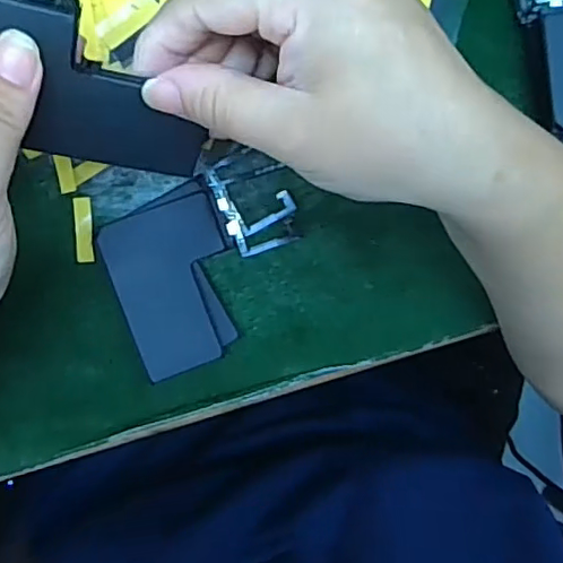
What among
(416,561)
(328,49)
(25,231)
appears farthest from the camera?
(25,231)

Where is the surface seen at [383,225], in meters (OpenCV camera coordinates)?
(0.050, -0.028, 0.315)

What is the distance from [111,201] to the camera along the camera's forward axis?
0.299 m

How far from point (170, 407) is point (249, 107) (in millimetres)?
168

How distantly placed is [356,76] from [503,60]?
0.587 ft

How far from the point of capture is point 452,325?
326 millimetres

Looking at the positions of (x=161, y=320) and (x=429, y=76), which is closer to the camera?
(x=429, y=76)

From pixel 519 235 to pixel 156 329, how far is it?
0.543 feet

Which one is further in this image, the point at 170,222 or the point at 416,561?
the point at 170,222

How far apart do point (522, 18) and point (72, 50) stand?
22.4 centimetres

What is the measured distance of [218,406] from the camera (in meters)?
0.310

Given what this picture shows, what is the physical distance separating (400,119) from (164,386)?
0.182m

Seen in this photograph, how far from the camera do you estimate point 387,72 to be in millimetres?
175

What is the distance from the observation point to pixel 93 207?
0.296 metres

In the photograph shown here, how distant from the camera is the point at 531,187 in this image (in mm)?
199

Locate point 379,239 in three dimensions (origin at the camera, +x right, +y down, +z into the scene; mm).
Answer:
(48, -21, 316)

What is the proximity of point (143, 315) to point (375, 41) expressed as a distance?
17.2 centimetres

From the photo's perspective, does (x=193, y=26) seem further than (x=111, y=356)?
No

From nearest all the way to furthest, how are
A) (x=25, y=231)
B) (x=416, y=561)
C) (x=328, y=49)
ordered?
(x=328, y=49) → (x=416, y=561) → (x=25, y=231)

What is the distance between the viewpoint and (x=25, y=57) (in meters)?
0.194

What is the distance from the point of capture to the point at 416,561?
254mm

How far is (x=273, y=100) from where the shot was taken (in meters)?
0.188

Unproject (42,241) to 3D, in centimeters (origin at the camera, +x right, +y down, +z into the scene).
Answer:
(-11.0, -1.8, 29.3)
